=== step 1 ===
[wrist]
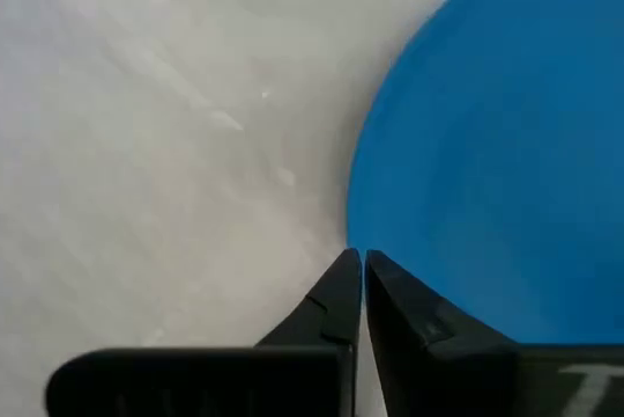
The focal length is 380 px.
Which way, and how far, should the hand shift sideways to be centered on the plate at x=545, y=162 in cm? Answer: Close to 10.0 centimetres right.
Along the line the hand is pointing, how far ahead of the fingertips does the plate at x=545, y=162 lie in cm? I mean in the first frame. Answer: It's 9.5 centimetres.
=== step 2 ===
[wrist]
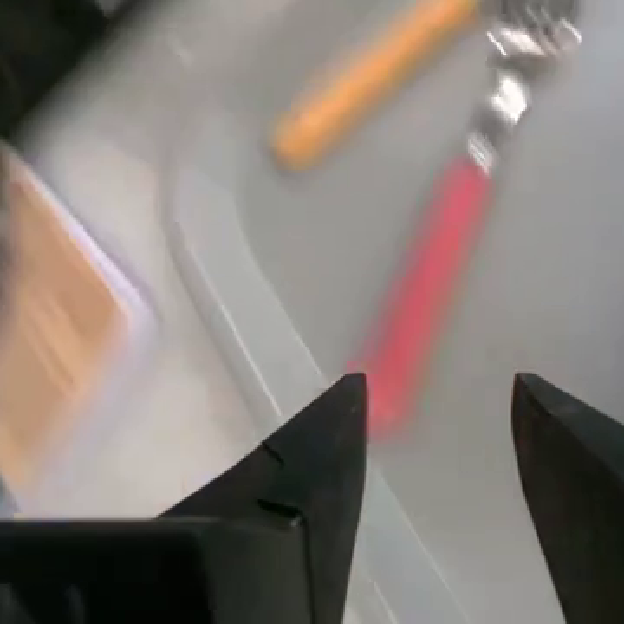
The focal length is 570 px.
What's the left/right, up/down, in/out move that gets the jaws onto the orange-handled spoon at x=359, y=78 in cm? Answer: 2.6 centimetres left, 6.2 centimetres up and 14.3 centimetres forward to reach the orange-handled spoon at x=359, y=78.
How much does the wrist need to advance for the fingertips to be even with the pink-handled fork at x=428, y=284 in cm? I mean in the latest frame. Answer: Close to 9.4 centimetres.
